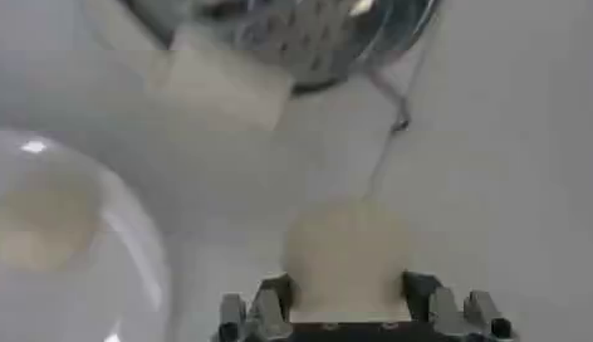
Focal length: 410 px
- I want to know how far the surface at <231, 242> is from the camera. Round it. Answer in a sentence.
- Looking through the camera, the surface at <231, 242> is about 0.47 m away.
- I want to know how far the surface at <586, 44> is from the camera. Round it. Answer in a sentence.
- Looking through the camera, the surface at <586, 44> is about 0.79 m away.
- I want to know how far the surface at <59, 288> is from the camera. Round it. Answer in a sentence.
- Looking through the camera, the surface at <59, 288> is about 0.39 m away.
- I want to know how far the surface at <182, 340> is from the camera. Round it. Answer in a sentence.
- Looking through the camera, the surface at <182, 340> is about 0.44 m away.
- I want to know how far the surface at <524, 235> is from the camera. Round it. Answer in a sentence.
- Looking through the camera, the surface at <524, 235> is about 0.70 m away.
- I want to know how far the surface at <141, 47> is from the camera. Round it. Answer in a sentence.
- Looking through the camera, the surface at <141, 47> is about 0.37 m away.
